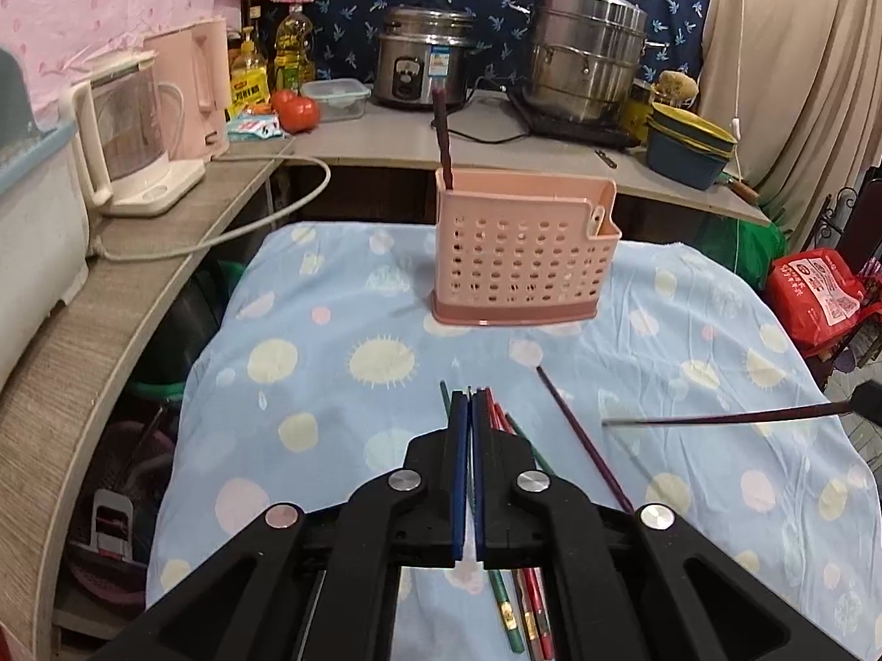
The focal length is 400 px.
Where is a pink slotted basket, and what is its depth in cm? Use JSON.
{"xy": [525, 260], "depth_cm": 37.5}
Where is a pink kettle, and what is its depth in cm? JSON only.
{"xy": [201, 83], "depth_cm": 44.6}
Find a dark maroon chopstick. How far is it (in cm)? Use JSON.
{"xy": [722, 416], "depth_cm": 33.7}
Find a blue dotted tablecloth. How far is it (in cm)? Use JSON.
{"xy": [340, 396], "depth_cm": 32.5}
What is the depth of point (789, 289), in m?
0.842
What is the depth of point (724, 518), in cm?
25.7
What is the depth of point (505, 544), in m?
0.063
